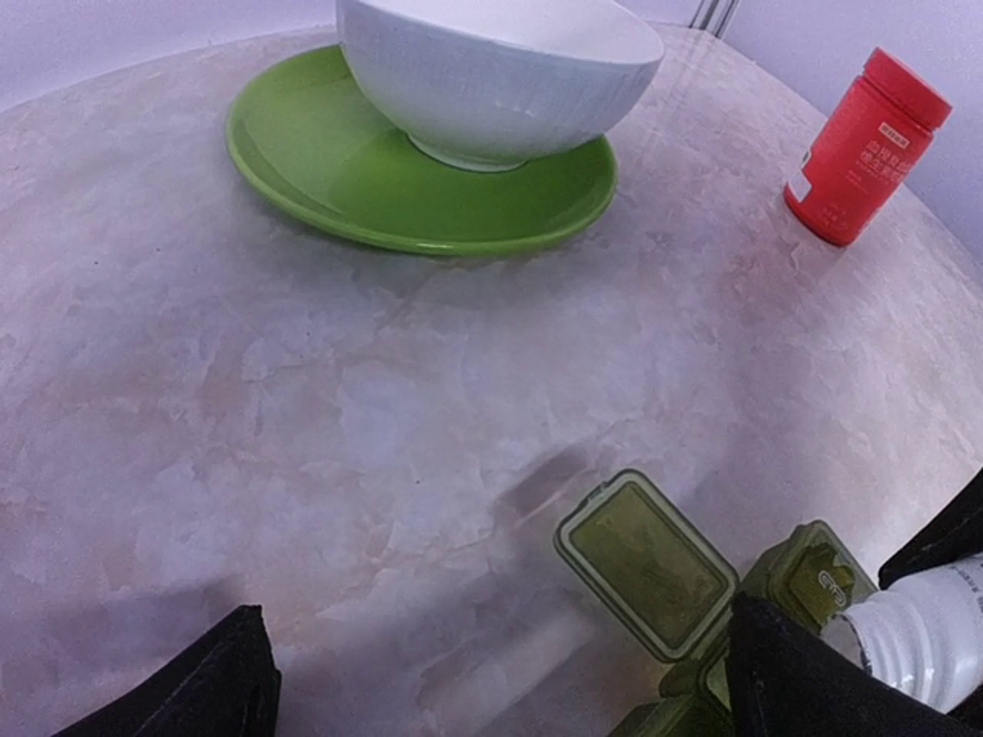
[request] Which way should the green plate near column 309, row 142 slide to get farther from the centre of the photo, left or right?
[reply] left
[request] Sliding the white bottle near column 913, row 636 straight sideways out of the frame, which way is the shorter trip, left or right?
[reply] right
